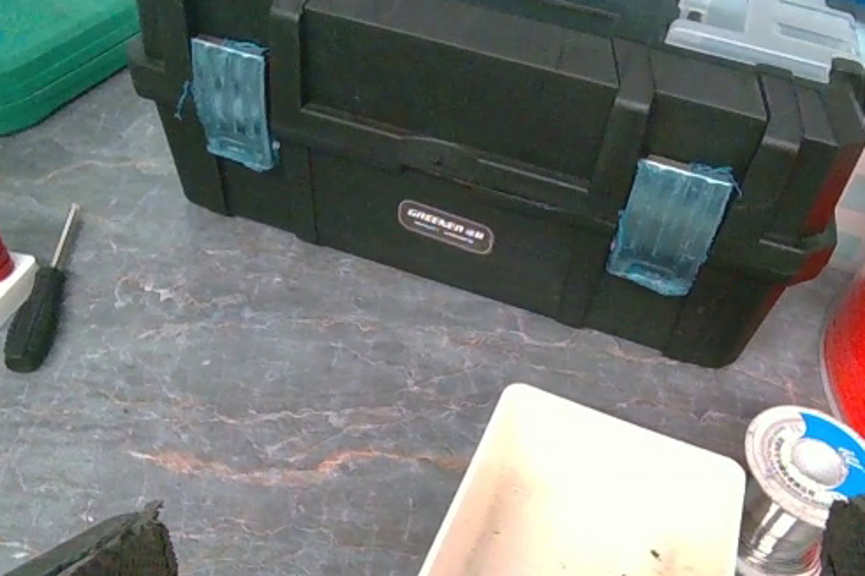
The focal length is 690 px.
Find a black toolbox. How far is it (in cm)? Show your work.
Location: (589, 132)
Opposite edges: (137, 1), (835, 202)
Size in pixels = sqrt((835 - 137)**2 + (202 - 1)**2) = 726 px
True size ~ 37.8 cm
Depth = focal length * true size / size in pixels = 690 * 37.8 / 726 = 35.9 cm
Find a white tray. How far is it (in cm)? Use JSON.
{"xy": [576, 501], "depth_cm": 32.8}
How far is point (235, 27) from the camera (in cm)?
35.9
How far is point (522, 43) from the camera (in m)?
0.32
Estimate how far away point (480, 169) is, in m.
0.36
